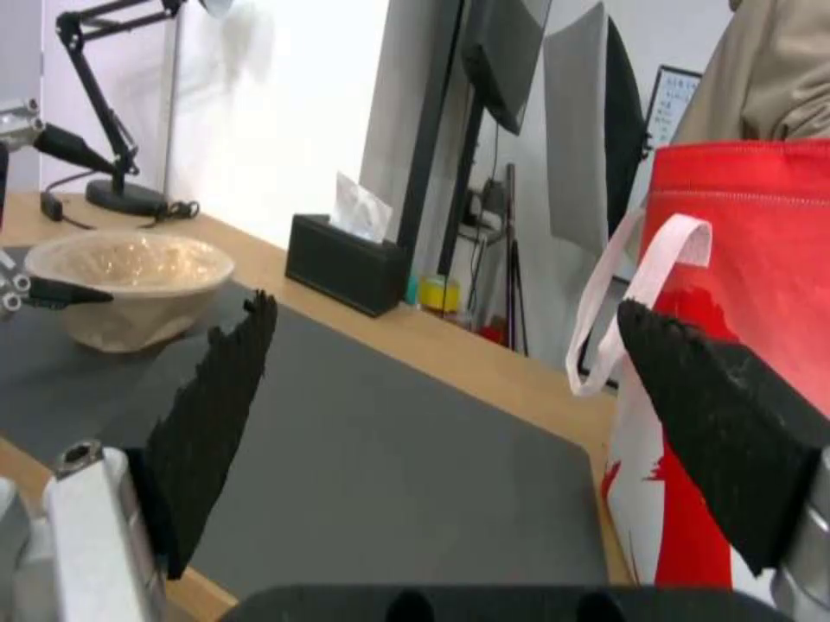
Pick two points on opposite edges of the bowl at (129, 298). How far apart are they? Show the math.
Real size ≈ 14.1 cm
Opposite edges: (129, 230), (129, 352)
Size in pixels = 352 - 230 = 122 px
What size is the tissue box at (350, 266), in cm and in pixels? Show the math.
Real size ≈ 23.0 cm
Opposite edges: (290, 241), (404, 289)
Size in pixels = sqrt((404 - 290)^2 + (289 - 241)^2) = 124 px
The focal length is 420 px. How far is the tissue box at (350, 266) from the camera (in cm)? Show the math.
Distance from the camera = focal length * real size / size in pixels = 420 * 23.0 / 124 = 77.9 cm
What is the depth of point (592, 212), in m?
1.71
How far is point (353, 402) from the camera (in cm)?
50.4
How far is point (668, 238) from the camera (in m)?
0.27
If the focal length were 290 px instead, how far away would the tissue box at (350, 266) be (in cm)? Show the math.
Distance from the camera = focal length * real size / size in pixels = 290 * 23.0 / 124 = 53.8 cm
